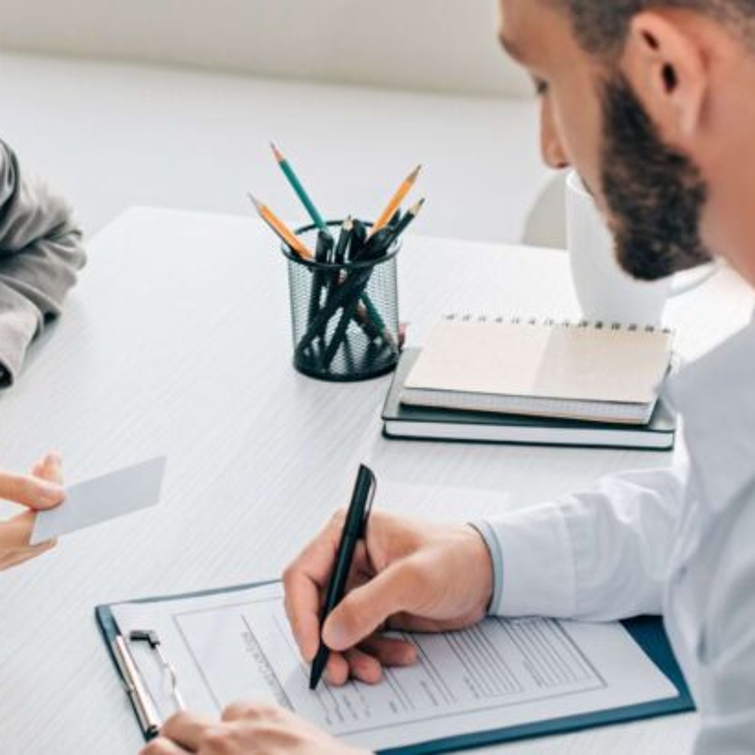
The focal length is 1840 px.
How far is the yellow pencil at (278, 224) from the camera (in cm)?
148.4
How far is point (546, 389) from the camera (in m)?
1.396
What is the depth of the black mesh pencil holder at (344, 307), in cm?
148.7
